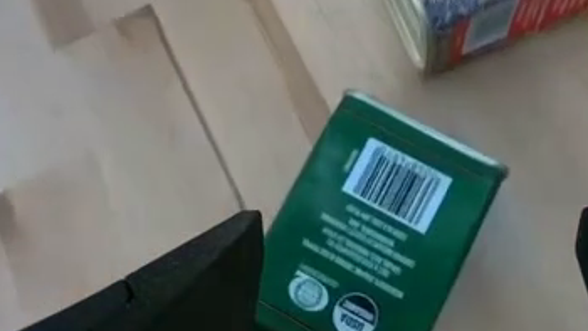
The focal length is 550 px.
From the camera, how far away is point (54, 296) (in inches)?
8.55

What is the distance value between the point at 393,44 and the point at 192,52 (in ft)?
0.268

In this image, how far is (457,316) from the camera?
186 millimetres

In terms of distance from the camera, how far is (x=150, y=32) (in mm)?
232

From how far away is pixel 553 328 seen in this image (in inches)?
7.01

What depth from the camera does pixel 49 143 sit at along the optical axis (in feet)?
0.758

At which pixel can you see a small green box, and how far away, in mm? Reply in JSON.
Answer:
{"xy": [375, 251], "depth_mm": 168}

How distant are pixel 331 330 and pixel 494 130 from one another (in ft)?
0.304

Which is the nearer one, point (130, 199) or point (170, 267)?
point (170, 267)

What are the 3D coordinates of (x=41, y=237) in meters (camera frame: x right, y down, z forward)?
(-0.095, 0.027, 0.223)

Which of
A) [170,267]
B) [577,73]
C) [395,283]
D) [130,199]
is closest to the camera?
[170,267]

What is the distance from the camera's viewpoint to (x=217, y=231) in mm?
99

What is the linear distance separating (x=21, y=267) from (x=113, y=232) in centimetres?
3.6

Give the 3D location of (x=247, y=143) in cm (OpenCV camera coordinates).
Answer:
(-1.7, -0.9, 21.4)

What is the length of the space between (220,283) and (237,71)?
0.144m

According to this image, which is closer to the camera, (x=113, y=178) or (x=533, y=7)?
(x=533, y=7)

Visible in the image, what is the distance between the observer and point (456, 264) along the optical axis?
0.535 feet

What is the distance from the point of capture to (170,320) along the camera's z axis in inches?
2.87
